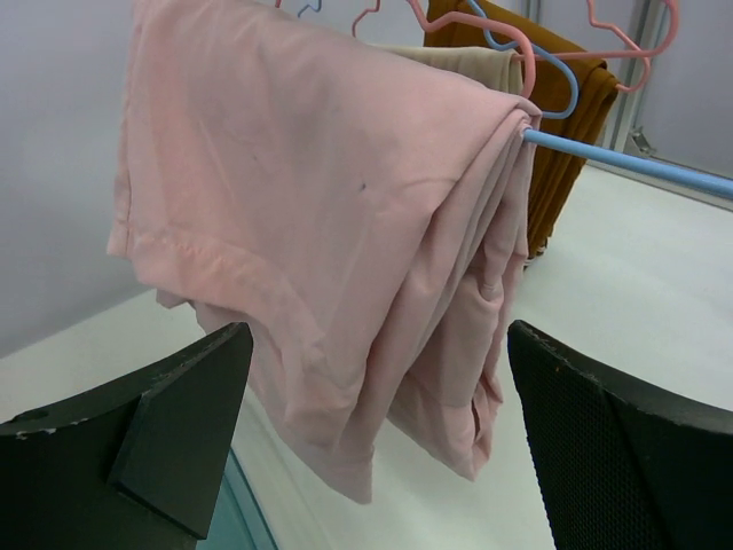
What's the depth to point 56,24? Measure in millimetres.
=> 503 millimetres
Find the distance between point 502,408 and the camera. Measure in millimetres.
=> 474 millimetres
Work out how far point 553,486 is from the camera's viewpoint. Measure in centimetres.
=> 11.0 centimetres
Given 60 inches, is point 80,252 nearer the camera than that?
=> yes
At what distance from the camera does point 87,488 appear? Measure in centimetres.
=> 6.9 centimetres
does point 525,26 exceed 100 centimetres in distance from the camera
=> no
